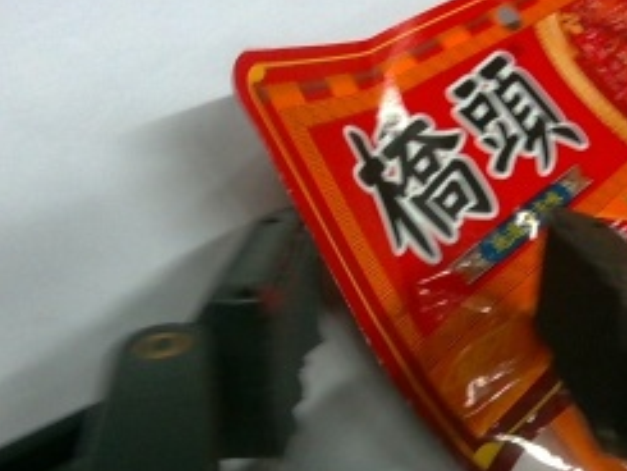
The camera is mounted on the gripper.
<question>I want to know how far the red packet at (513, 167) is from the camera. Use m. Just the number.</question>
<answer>0.125</answer>
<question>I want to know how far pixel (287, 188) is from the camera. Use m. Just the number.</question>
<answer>0.090</answer>
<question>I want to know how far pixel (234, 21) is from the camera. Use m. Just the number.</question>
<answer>0.140</answer>
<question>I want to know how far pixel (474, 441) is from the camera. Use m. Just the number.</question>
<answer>0.094</answer>
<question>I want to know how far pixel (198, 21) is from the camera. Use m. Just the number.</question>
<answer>0.137</answer>
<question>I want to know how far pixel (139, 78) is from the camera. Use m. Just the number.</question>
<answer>0.125</answer>
